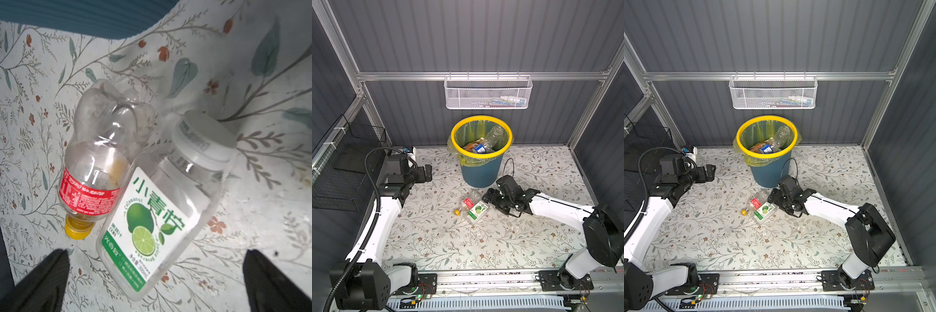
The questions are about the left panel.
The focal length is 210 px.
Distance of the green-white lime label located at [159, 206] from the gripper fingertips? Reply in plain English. Measured at the fingertips, my distance to the green-white lime label located at [159, 206] is 0.049 metres.
